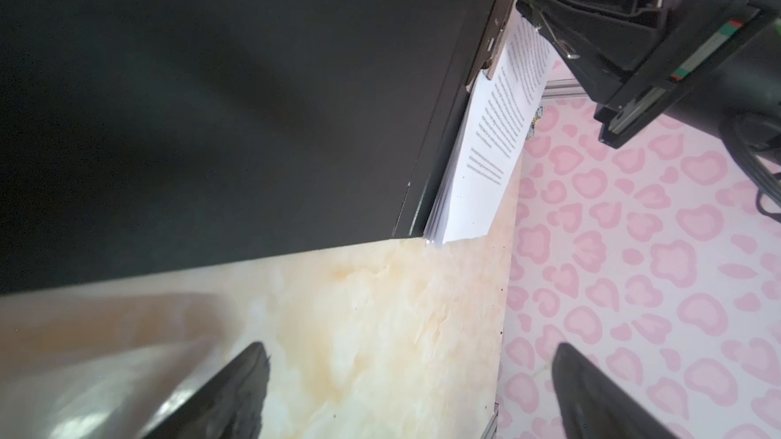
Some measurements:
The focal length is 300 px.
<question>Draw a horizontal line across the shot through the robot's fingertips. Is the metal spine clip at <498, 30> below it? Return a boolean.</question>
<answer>false</answer>
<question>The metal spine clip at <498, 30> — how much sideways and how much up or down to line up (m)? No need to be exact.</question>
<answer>right: 0.07 m, up: 0.09 m</answer>
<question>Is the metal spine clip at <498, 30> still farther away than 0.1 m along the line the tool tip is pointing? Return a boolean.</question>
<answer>true</answer>
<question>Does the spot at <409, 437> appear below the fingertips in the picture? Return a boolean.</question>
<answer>true</answer>
